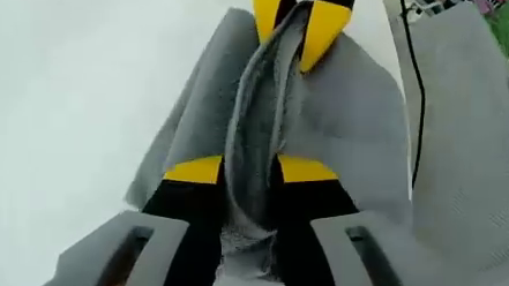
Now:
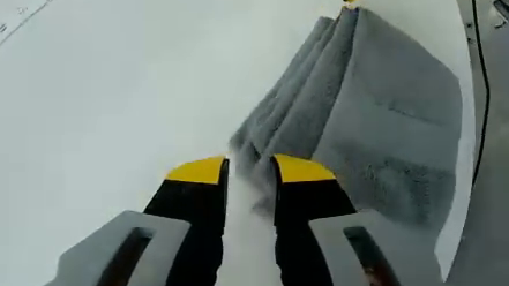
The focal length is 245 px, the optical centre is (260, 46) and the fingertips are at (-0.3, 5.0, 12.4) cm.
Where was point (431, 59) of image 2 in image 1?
[369, 59]
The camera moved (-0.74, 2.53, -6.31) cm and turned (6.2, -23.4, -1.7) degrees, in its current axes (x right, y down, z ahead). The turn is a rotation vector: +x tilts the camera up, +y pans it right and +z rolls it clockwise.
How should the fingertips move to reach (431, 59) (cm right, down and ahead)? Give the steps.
In image 1: (369, 59)
Lens distortion: too large to triangulate
Estimated depth ≈ 19.4 cm
Right of the camera ≈ 16.5 cm
Down from the camera ≈ 1.2 cm
From the fingertips = (right, down, depth) - fingertips = (16.5, 1.2, 19.4) - (-0.3, 5.0, 12.4) = (16.8, -3.8, 7.0) cm
Between the fingers? no
